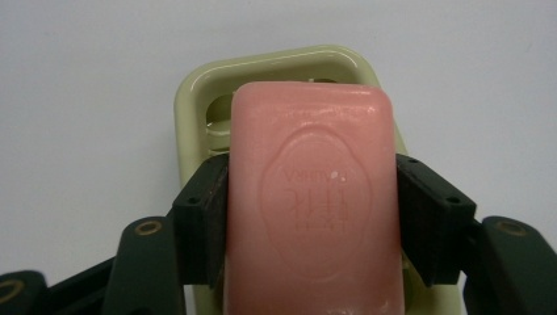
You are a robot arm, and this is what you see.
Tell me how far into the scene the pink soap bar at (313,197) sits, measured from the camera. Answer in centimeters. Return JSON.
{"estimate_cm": 7.8}

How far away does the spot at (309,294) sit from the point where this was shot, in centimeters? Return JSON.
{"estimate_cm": 7.5}

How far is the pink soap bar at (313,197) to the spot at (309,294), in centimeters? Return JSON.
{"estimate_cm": 2.6}

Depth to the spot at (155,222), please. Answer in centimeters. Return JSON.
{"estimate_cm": 6.7}

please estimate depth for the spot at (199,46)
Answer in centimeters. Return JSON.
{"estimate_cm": 16.1}

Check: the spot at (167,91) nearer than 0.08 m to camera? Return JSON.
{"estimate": false}

